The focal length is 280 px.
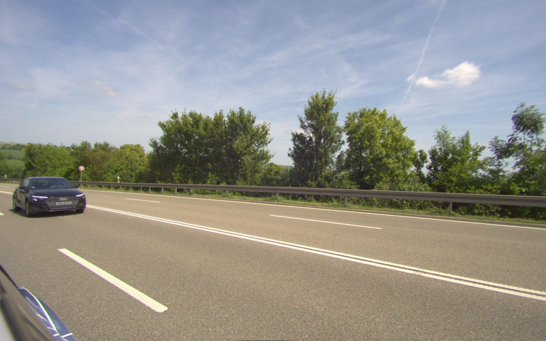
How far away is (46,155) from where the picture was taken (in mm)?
49078

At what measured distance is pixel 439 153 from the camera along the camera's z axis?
14103 millimetres

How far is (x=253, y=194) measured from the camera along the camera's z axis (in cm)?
1984

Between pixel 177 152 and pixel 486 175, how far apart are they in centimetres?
2309

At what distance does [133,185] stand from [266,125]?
13253 mm

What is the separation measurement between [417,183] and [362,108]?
5.53 metres

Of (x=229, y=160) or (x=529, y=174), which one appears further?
(x=229, y=160)

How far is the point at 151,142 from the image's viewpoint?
27363 millimetres

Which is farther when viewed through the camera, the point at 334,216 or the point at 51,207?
the point at 51,207

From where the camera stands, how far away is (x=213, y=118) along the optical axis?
2602 centimetres

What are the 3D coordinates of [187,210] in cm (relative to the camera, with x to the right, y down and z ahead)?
(-352, 172, 1233)

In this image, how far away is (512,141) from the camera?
37.6ft

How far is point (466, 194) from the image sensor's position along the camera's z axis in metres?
11.7

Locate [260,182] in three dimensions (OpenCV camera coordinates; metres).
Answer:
(-0.58, 0.89, 20.06)

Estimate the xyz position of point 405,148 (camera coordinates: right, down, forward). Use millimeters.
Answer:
(7777, -1179, 16089)

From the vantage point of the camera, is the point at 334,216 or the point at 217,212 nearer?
the point at 334,216

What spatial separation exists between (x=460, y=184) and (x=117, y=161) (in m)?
40.0

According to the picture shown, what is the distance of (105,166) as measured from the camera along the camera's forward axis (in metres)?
36.4

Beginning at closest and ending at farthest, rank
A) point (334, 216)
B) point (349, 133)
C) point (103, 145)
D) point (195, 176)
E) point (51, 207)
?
point (334, 216)
point (51, 207)
point (349, 133)
point (195, 176)
point (103, 145)

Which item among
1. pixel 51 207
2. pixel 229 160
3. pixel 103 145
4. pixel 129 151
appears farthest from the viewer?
pixel 129 151

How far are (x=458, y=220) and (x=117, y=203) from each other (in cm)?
1591

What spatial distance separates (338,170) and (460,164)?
6.54 m

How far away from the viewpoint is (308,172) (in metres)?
17.3
